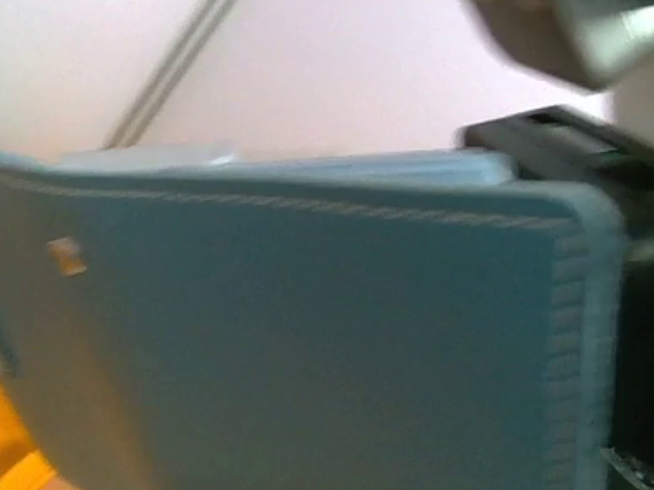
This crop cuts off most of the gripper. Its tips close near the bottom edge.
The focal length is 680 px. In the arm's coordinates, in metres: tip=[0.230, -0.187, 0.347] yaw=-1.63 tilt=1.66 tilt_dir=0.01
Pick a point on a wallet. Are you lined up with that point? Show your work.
Wallet: pixel (328, 373)
Spot straight below the gripper: (268, 487)
Offset right in the picture ~ -0.007 m, ignoring height (the point only appears right of the landing spot because of the viewpoint)
Offset up in the picture ~ -0.004 m
Picture right, in the arm's axes = (cos(yaw), sin(yaw)) = (cos(-1.63), sin(-1.63)) = (-0.059, -0.998)
Picture up, in the arm's axes = (-sin(yaw), cos(yaw)) = (0.998, -0.059)
Move = offset right * picture right + offset up * picture up = -0.007 * (-0.059, -0.998) + (-0.004) * (0.998, -0.059) = (-0.004, 0.007) m
Goal = tip + move = (0.230, -0.187) + (-0.004, 0.007) = (0.226, -0.180) m
Distance to move = sqrt((-0.004)**2 + 0.007**2) = 0.008 m
Lined up (within 0.02 m)? 0.008 < 0.02, so yes
